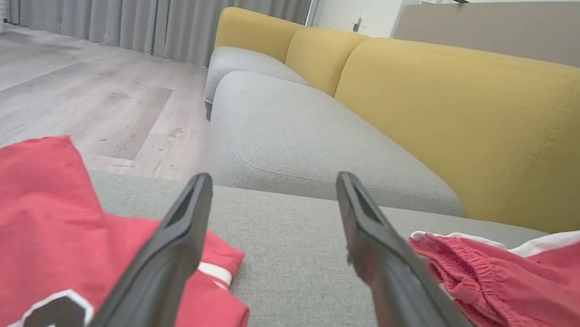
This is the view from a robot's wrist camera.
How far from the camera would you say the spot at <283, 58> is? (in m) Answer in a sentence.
The spot at <283, 58> sits 2.690 m from the camera.

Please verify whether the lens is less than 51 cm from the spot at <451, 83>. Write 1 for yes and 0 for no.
0

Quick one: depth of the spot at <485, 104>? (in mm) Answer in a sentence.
The distance from the camera to the spot at <485, 104> is 802 mm.

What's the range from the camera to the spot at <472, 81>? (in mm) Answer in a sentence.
Seen from the camera, the spot at <472, 81> lies at a depth of 860 mm.

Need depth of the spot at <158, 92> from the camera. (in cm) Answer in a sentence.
Seen from the camera, the spot at <158, 92> lies at a depth of 201.8 cm.

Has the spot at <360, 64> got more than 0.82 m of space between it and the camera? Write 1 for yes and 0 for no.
1

